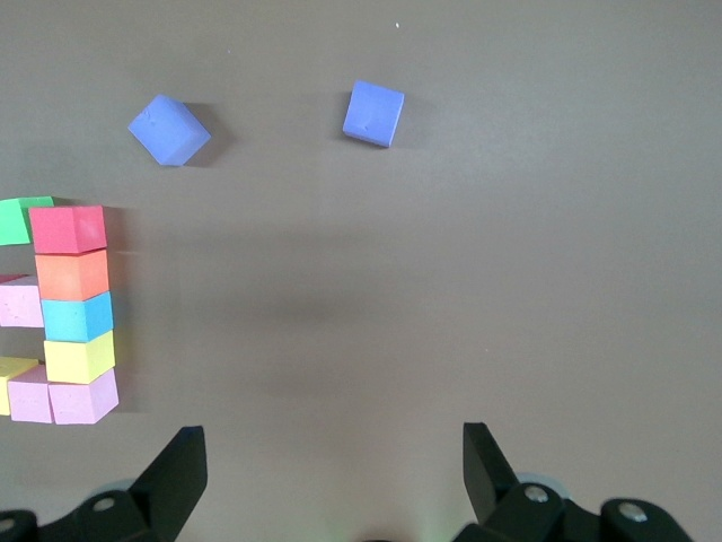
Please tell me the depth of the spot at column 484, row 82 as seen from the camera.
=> Roughly 55.5 centimetres.
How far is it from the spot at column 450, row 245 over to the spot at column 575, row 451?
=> Roughly 37.1 centimetres.
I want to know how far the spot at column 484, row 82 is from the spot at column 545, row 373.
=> Roughly 41.0 centimetres.
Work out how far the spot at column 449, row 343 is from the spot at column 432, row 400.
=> Roughly 9.2 centimetres.
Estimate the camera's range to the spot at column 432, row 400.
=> Roughly 65.1 centimetres.
